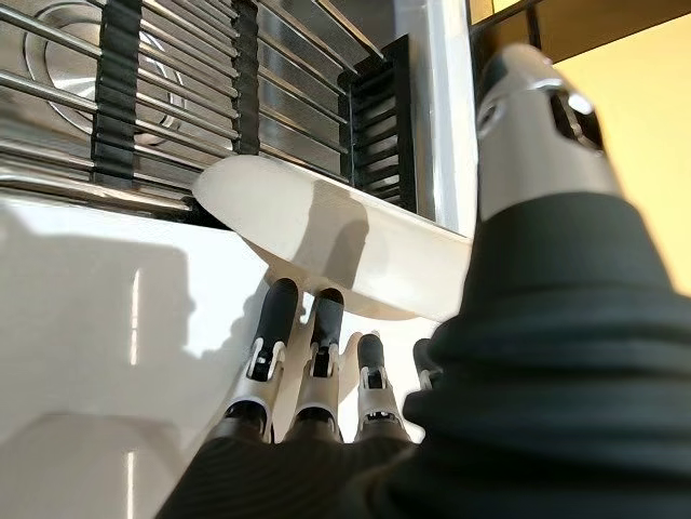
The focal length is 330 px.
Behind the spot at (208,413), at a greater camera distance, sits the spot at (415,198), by 16.1 cm.
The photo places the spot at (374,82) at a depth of 33.6 cm.
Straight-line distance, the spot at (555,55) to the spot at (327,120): 31.1 cm.
